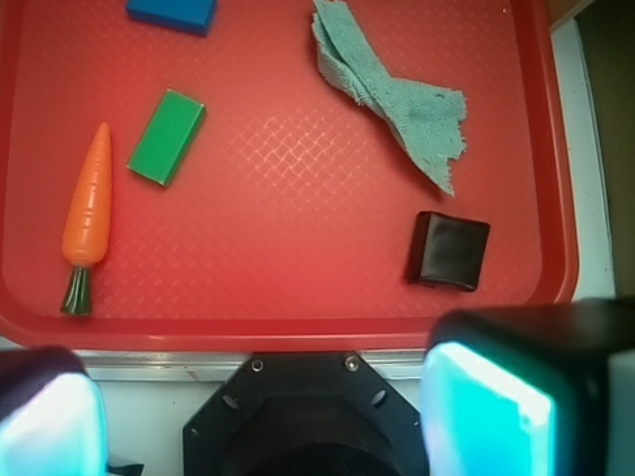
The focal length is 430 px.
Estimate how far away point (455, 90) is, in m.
0.32
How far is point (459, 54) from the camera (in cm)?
32.7
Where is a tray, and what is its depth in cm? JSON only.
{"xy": [264, 327], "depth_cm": 29.6}
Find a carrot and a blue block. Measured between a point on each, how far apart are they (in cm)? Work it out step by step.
Carrot: pixel (89, 215), depth: about 29.1 cm
Blue block: pixel (172, 3), depth: about 31.8 cm
Difference across the image: about 16.6 cm
Depth difference = 31.8 - 29.1 = 2.7 cm
Distance = sqrt(difference across the image^2 + depth difference^2) = sqrt(16.6^2 + 2.7^2) = 16.8 cm
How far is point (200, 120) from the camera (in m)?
0.31
